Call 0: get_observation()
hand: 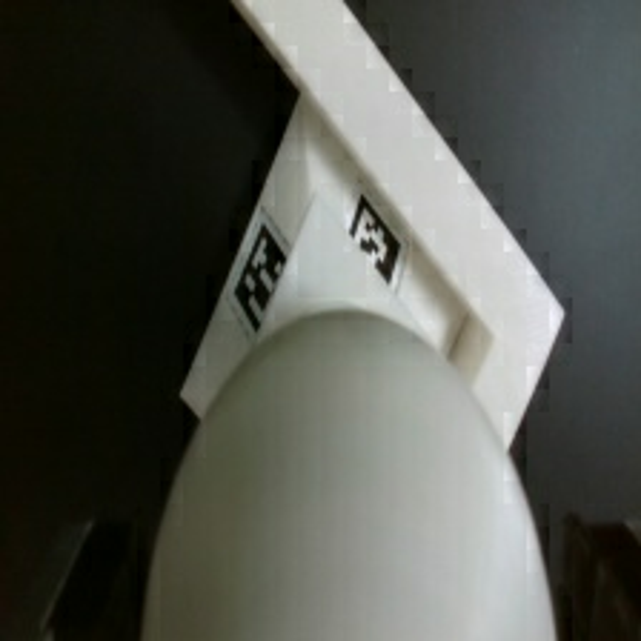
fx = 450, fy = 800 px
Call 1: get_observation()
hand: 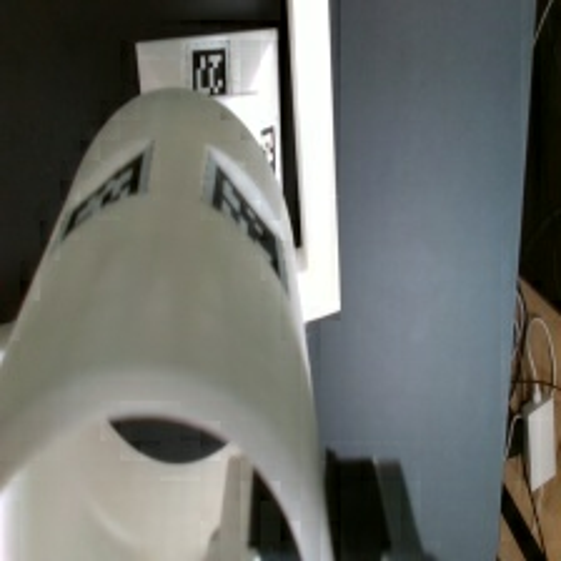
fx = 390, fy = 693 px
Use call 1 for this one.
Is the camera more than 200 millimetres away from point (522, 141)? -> yes
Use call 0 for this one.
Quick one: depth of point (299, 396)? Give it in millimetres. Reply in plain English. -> 66 millimetres or so.
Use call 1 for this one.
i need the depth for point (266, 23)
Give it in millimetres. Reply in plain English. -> About 252 millimetres from the camera.
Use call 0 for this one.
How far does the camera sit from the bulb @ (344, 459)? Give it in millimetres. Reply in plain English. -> 63 millimetres from the camera.
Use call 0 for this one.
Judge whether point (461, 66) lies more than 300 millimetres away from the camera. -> no
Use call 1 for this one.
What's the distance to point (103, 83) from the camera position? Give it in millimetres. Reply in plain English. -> Estimated at 248 millimetres.
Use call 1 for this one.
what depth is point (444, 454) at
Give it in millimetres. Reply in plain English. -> Point (444, 454) sits about 332 millimetres away.
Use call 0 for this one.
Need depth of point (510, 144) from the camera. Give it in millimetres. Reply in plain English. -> It's about 194 millimetres away.
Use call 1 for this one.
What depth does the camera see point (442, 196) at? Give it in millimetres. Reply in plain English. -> I'd say 288 millimetres.
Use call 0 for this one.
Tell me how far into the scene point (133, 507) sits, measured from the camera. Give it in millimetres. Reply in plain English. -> Roughly 199 millimetres from the viewpoint.
